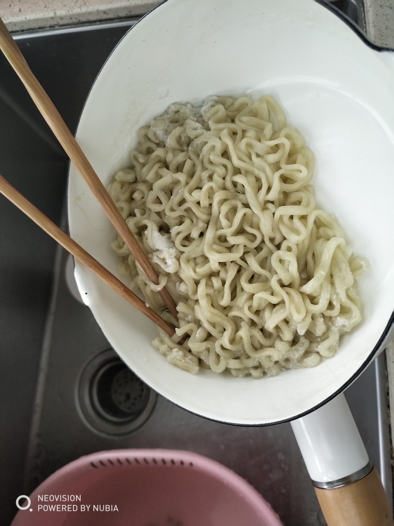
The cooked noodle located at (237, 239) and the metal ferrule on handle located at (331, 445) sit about 101mm from each other.
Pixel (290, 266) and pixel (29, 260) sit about 167mm from each other.
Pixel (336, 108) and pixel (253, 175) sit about 49mm from each other.
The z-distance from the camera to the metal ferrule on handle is 241mm.
